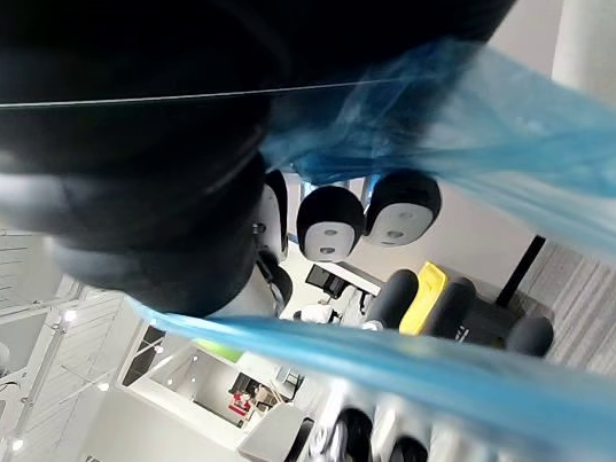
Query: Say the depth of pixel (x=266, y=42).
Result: About 5.0cm
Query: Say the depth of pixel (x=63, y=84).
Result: About 4.0cm
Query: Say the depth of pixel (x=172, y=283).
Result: About 7.0cm
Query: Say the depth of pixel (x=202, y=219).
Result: About 6.0cm
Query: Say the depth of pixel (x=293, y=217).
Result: About 11.4cm
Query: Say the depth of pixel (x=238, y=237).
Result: About 6.8cm
